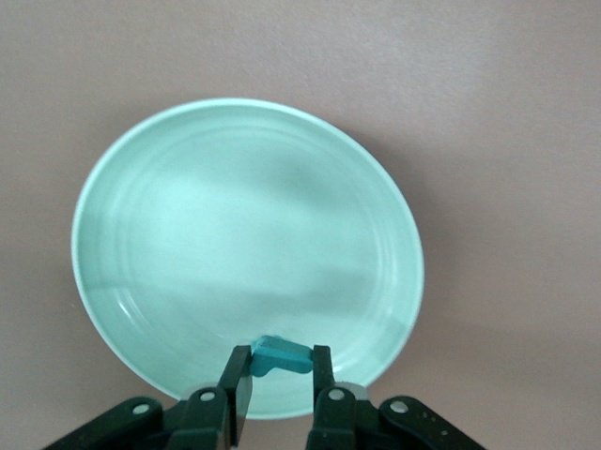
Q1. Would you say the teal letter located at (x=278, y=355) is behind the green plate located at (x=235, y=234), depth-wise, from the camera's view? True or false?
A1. False

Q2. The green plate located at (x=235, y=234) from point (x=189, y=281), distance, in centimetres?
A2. 4.4 cm

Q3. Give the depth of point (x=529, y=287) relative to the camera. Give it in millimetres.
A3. 223 mm

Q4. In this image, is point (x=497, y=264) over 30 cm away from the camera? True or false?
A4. False

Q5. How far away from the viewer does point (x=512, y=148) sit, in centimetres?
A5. 19.7 cm

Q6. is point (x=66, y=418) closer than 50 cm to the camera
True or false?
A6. True

